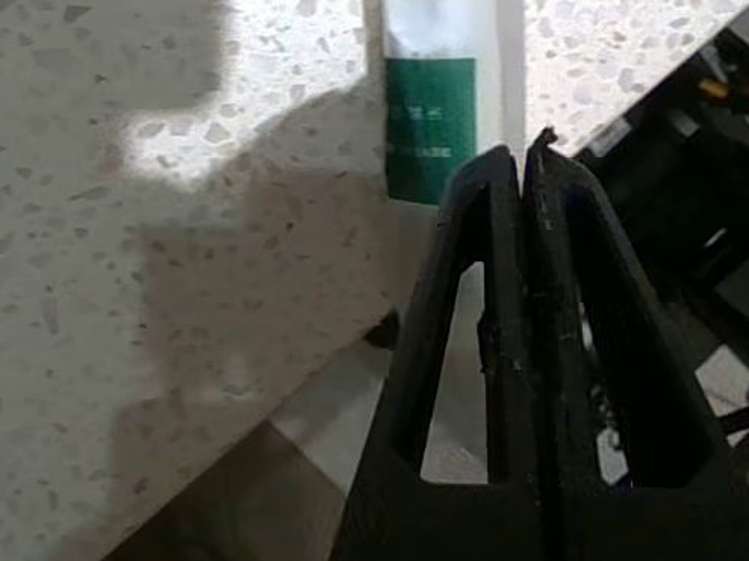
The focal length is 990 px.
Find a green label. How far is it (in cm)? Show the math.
Location: (427, 83)
Edge pixels: (431, 59), (431, 203)
Size in the image = 203 - 59 = 144 px
Physical size ≈ 2.7 cm
Depth = focal length × physical size / size in the image = 990 × 2.7 / 144 = 18.6 cm
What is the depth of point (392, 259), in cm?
21.0
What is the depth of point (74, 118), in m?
0.186
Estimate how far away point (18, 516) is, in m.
0.206
